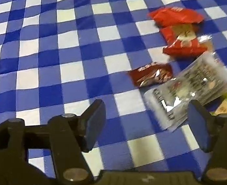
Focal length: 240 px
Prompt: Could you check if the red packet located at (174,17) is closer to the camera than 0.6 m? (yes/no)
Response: Yes.

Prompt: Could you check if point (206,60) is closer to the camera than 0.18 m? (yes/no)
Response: No.

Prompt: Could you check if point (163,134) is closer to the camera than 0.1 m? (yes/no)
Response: No.

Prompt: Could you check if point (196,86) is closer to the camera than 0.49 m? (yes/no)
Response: Yes.

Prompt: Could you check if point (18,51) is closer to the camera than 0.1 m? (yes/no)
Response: No.

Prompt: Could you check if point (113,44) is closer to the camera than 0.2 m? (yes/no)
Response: No.

